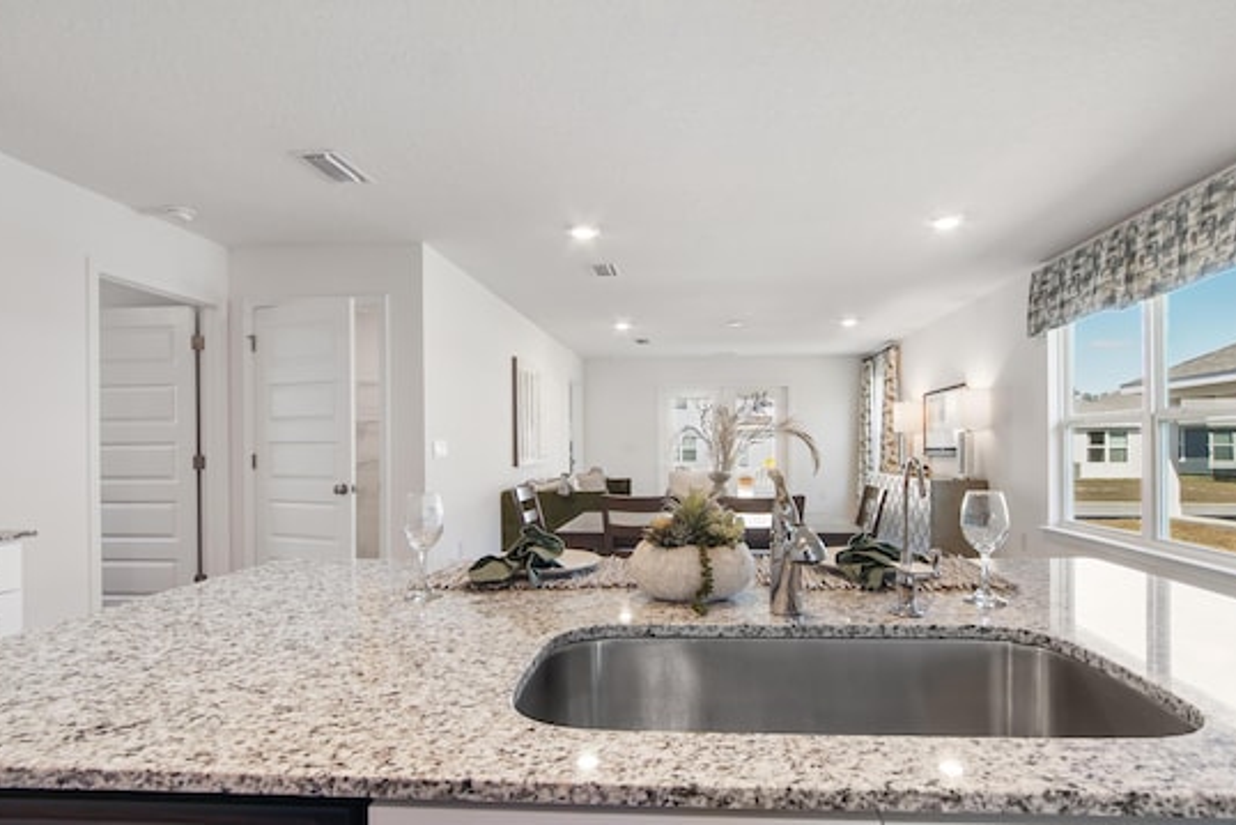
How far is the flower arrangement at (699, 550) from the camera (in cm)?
140.8
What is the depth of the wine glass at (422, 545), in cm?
148.3
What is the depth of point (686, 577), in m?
1.377
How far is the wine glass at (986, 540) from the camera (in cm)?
140.3
